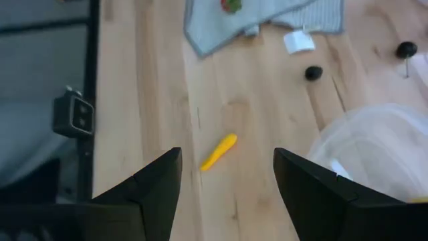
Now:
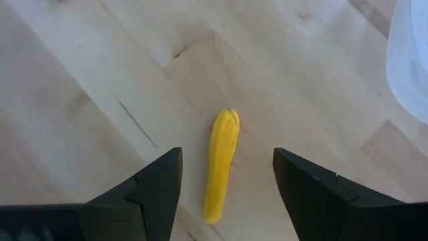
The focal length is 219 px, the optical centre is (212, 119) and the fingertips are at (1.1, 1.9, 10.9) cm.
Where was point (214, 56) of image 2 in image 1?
[243, 112]
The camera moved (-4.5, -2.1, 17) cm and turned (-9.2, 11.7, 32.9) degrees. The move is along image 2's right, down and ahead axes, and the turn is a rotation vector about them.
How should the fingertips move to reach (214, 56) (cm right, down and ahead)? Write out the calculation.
Match in image 1: (243, 112)
Lens distortion: small
With the camera's turn undone = (243, 112) rotated by (9.2, -11.7, -32.9) degrees = (182, 75)
Parallax in x = 182 - 214 = -32 px
Pixels from centre = 182 - 212 = -30 px
Depth = (focal length * move right - pixels from centre * move ahead) / parallax = (219 * (-4.5) - (-30) * 17) / (-32) = (-985.5 - (-510)) / (-32) = -475.5 / (-32) = 14.9 cm
Right of the camera = (x - centre x) * depth / focal length = (214 - 212) * 14.9 / 219 = 0.1 cm
Down from the camera = (y - centre y) * depth / focal length = (56 - 119) * 14.9 / 219 = -4.3 cm
Offset = (right, down, depth) - fingertips = (0.1, -4.3, 14.9) - (1.1, 1.9, 10.9) = (-1.0, -6.2, 4.0) cm
Between the fingers? no
